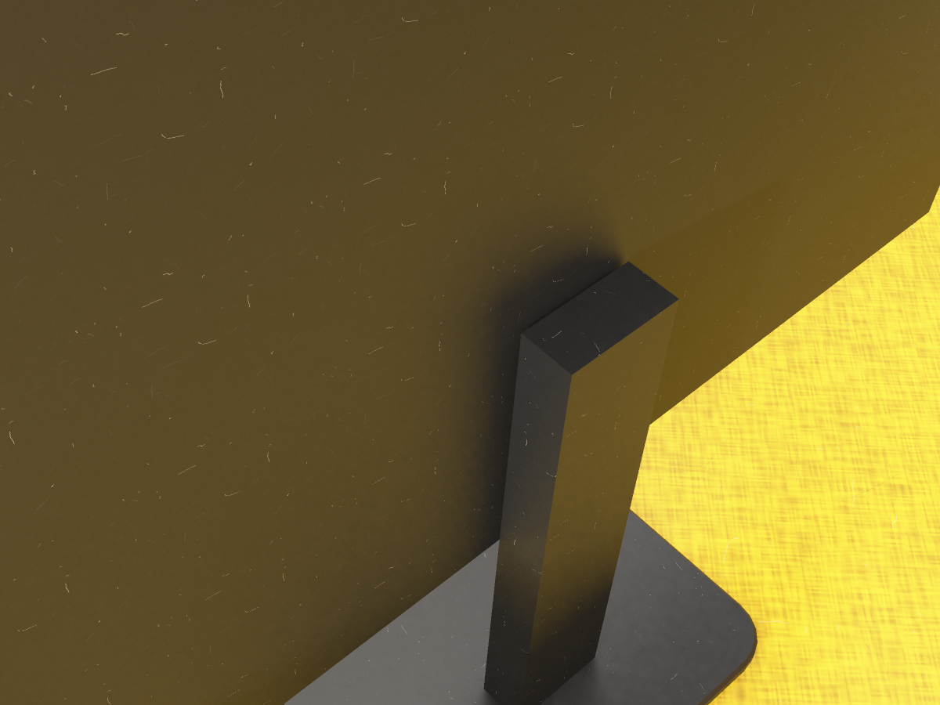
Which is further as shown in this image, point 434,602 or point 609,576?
point 434,602

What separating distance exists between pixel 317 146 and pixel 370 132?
0.017m

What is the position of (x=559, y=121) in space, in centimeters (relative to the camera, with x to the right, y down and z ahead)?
(2.7, -7.0, 39.7)

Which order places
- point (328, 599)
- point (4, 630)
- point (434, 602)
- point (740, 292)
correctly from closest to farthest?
point (4, 630)
point (328, 599)
point (740, 292)
point (434, 602)

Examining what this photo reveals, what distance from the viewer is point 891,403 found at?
0.809 meters

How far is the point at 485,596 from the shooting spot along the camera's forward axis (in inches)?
27.47

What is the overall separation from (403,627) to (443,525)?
7.38 inches

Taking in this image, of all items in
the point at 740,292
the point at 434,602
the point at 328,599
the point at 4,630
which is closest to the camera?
the point at 4,630

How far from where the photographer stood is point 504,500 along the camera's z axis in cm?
53.6

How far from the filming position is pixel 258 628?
457 millimetres

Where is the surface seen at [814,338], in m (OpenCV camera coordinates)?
(0.221, -0.009, 0.842)

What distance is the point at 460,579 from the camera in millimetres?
704

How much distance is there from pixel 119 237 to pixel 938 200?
76.3 centimetres

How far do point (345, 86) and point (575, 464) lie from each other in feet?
0.723

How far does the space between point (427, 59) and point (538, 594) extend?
0.287m

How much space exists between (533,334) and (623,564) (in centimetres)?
29.0

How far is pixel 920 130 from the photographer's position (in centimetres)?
62.4

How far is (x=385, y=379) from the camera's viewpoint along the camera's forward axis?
0.416 meters

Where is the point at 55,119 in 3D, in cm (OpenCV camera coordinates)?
(-8.4, -4.7, 26.5)

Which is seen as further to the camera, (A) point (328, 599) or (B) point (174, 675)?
(A) point (328, 599)

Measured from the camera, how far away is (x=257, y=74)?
0.297m

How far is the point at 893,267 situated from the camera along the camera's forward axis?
0.888 metres
